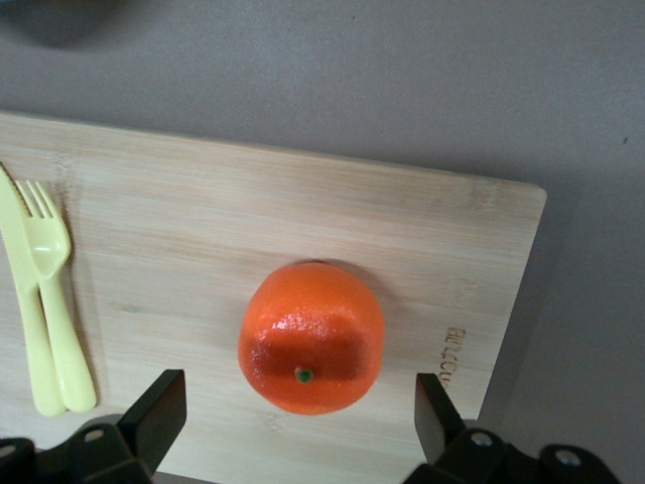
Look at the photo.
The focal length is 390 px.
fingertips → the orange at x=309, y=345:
0.02 meters
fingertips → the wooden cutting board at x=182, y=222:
0.12 meters
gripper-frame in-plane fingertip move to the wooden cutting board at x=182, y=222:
left 0.07 meters; up 0.07 meters
